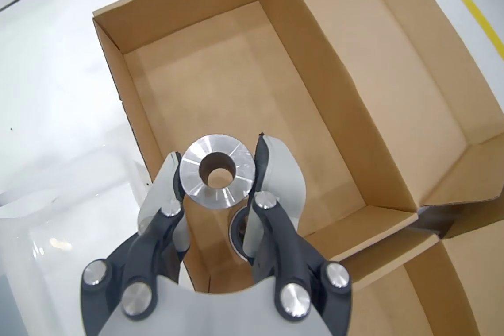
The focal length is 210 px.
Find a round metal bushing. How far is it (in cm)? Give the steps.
Location: (212, 152)
Opposite edges: (183, 154), (251, 188)
Span in pixels = sqrt((251 - 183)^2 + (188 - 154)^2) = 76 px
True span ≈ 3.8 cm
Distance from the camera = focal length * true span / span in pixels = 210 * 3.8 / 76 = 10.5 cm
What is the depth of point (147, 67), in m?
0.277
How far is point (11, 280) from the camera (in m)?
0.242
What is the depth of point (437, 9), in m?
0.272
